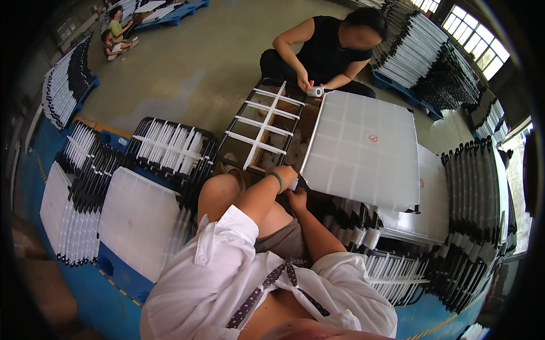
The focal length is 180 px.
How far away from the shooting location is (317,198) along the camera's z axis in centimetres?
80.7

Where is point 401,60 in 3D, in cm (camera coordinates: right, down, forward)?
(128.2, -110.8, 106.4)

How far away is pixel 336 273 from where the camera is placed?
31.0 cm

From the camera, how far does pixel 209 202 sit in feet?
1.60

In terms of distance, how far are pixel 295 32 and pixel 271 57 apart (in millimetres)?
205

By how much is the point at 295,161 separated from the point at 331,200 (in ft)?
1.00

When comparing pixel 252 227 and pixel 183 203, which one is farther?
pixel 183 203

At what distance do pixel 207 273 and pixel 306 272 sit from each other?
19.0 cm

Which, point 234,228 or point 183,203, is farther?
point 183,203

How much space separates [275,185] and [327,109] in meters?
0.47

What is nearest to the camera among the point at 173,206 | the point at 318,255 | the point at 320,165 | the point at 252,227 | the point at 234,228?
the point at 234,228

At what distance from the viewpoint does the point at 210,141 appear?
826 mm

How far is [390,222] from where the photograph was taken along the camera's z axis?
48.8 cm

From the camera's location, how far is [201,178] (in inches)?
31.68

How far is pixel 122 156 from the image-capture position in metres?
0.77

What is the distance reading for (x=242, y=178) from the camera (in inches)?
38.00

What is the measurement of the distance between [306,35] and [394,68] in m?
1.22

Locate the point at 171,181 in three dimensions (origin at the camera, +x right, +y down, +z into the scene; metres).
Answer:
(-0.507, 0.042, 0.800)

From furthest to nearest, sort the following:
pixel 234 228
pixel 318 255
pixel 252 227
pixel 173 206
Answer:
1. pixel 173 206
2. pixel 318 255
3. pixel 252 227
4. pixel 234 228

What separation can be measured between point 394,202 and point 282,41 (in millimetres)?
881

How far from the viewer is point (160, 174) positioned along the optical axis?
2.642ft

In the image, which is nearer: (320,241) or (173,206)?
(320,241)

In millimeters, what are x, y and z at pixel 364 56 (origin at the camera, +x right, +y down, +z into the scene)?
(546, -679, 731)
